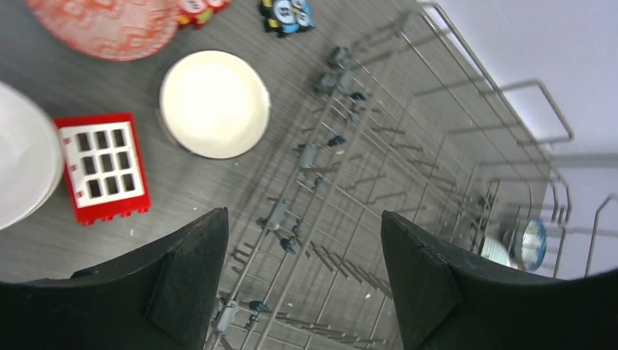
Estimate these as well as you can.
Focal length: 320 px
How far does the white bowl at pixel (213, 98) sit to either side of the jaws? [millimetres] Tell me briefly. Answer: 95 mm left, roughly.
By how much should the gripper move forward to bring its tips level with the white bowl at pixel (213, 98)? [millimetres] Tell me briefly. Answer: About 187 mm along the axis.
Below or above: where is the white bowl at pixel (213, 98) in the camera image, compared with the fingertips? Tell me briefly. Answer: The white bowl at pixel (213, 98) appears above the fingertips in the camera image.
